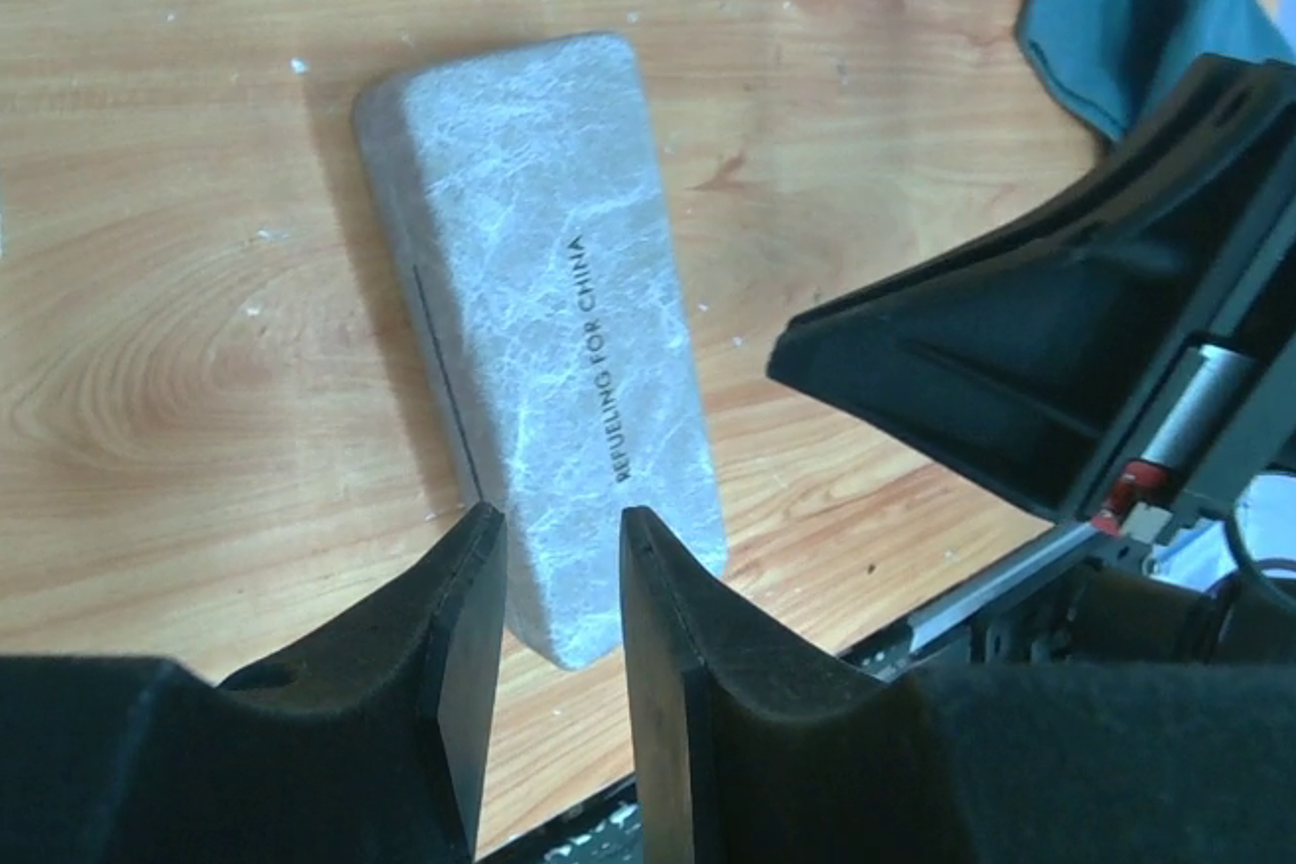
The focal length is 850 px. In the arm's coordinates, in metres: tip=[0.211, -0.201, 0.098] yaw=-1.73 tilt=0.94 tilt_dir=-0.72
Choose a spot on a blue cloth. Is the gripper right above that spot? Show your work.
Blue cloth: pixel (1143, 0)
Spot straight below the gripper: (359, 445)
Error right in the picture ≈ 0.393 m
Error up in the picture ≈ 0.190 m
Picture right, in the arm's axes = (cos(yaw), sin(yaw)) = (cos(-1.73), sin(-1.73)) = (-0.159, -0.987)
Picture up, in the arm's axes = (-sin(yaw), cos(yaw)) = (0.987, -0.159)
Move = error right × picture right + error up × picture up = 0.393 × (-0.159, -0.987) + 0.190 × (0.987, -0.159) = (0.125, -0.418) m
Target = tip + move = (0.211, -0.201) + (0.125, -0.418) = (0.336, -0.619) m
Length of the move = √(0.125² + (-0.418)²) = 0.436 m
Lined up (within 0.02 m)? 0.436 ≥ 0.02, so no
